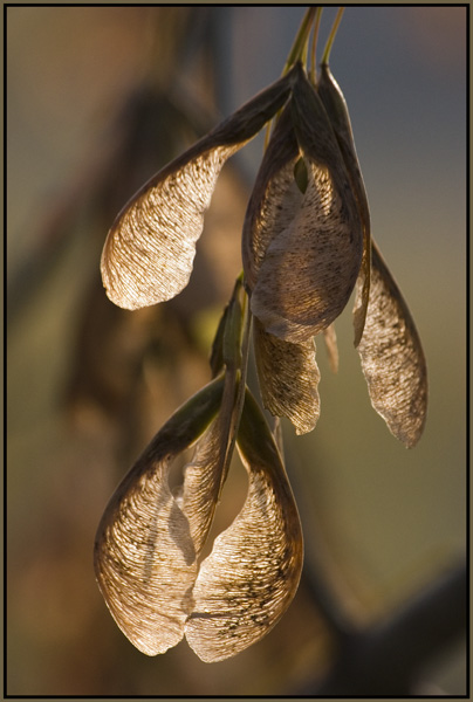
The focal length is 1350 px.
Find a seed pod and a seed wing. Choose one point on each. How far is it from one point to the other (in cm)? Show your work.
Seed pod: at (355, 176), depth ≈ 15.1 cm
Seed wing: at (393, 357), depth ≈ 16.4 cm
Offset in the image plane ≈ 2.1 cm
Depth offset = 16.4 - 15.1 = 1.3 cm
Distance = √(offset in the image plane² + depth offset²) = √(2.1² + 1.3²) = 2.5 cm
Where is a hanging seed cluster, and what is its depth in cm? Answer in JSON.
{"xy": [226, 413], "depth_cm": 15.2}
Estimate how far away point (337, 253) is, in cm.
14.4
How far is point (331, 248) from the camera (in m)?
0.144
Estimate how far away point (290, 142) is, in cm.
15.1
